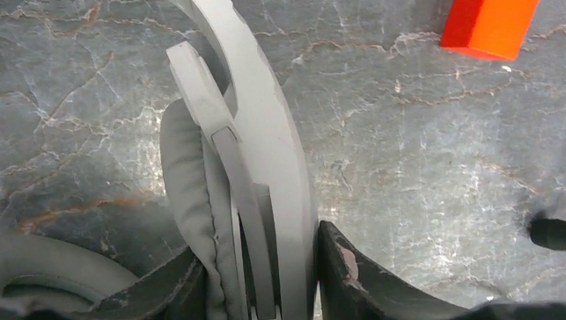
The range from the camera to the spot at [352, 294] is 8 cm.
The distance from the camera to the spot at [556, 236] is 22 cm.
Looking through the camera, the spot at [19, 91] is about 17 cm away.
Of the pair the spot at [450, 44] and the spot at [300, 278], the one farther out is the spot at [450, 44].
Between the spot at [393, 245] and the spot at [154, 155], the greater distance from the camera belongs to the spot at [393, 245].
